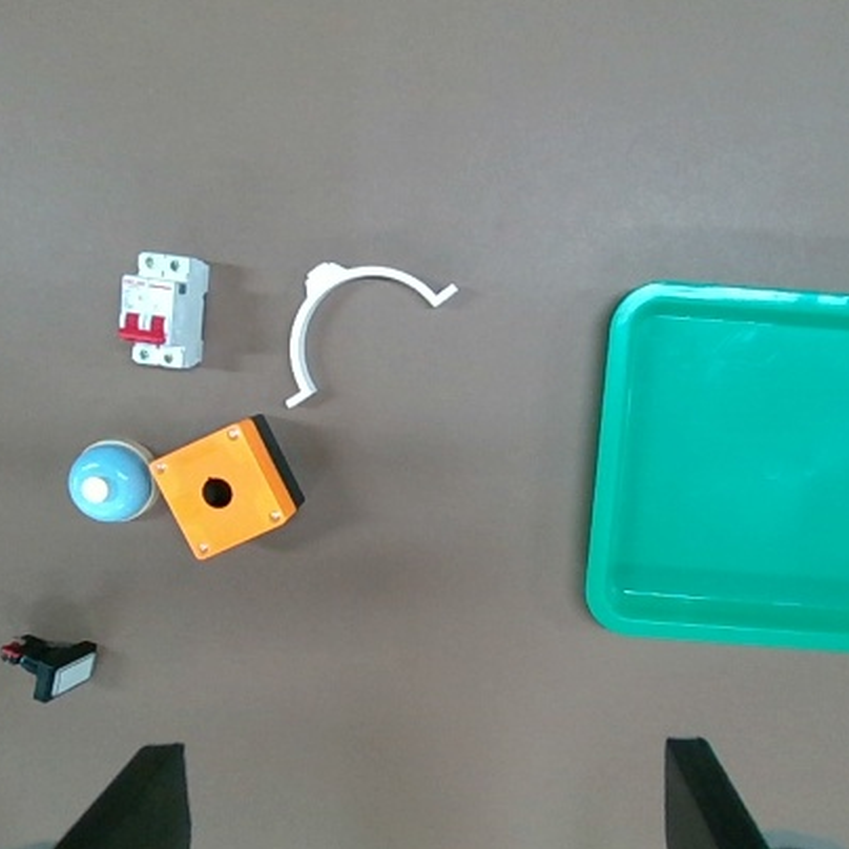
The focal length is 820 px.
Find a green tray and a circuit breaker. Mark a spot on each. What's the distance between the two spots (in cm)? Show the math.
Green tray: pixel (833, 465), depth ~ 61.5 cm
Circuit breaker: pixel (164, 314), depth ~ 54.7 cm
Gap in the image plane ~ 49.1 cm
Depth gap = 61.5 - 54.7 = 6.8 cm
Distance = sqrt(gap in the image plane**2 + depth gap**2) = sqrt(49.1**2 + 6.8**2) = 49.6 cm
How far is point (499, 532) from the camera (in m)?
0.63
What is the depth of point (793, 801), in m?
0.67
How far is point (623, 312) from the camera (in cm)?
57.2
